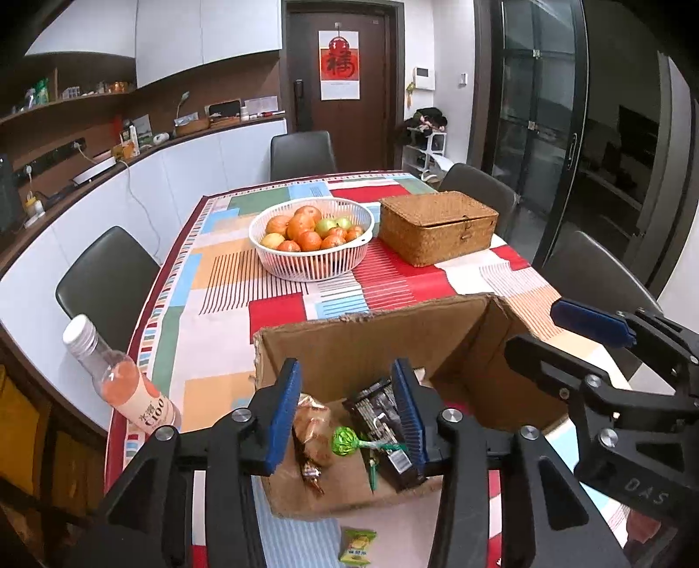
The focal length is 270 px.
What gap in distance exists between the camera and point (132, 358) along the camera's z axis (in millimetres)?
342

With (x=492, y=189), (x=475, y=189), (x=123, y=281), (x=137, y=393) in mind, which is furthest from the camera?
(x=475, y=189)

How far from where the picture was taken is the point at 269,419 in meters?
0.081

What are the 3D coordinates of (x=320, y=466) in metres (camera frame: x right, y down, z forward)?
(-0.028, 0.176, 0.239)

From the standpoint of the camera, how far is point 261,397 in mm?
92

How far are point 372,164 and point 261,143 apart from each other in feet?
3.646

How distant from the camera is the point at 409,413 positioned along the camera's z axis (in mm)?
87

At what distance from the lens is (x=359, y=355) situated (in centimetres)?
24.8

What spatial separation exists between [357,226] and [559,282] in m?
0.529

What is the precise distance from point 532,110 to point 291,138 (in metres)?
1.461

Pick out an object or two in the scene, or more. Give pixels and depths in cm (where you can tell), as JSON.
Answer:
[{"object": "open cardboard box", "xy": [472, 336], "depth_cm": 27.4}, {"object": "closed wicker box", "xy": [437, 225], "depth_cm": 47.1}, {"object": "green lollipop", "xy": [344, 441], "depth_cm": 23.9}, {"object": "orange drink bottle", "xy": [122, 385]}, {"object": "brown pastry pack", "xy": [310, 426], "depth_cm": 22.5}, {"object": "dark snack bar", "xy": [380, 411], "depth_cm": 25.5}]

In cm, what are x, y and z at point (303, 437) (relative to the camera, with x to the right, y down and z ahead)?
(-4.0, 12.9, 22.1)

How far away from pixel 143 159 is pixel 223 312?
1412 millimetres

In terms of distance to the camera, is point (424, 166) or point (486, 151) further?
point (424, 166)

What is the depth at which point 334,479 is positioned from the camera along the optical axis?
9.20 inches

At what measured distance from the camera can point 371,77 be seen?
1686 millimetres

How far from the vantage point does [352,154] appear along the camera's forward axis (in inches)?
84.48
